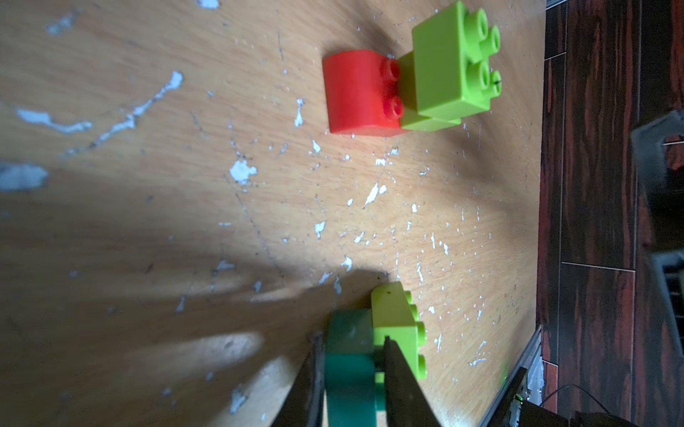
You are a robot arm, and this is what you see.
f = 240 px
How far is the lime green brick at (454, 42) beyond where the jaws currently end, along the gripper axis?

around 4.3 cm

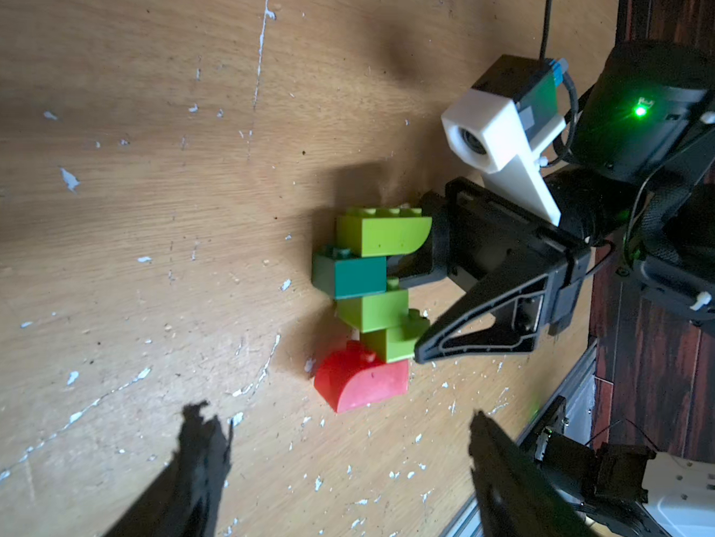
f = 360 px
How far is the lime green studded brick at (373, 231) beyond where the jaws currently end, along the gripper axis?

around 12.3 cm

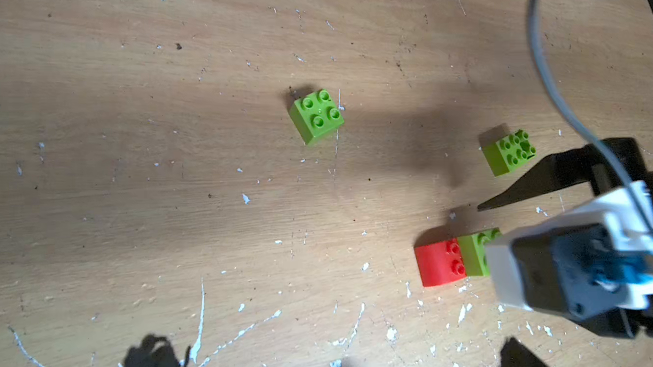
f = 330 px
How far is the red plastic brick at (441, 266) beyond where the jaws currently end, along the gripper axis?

around 15.0 cm

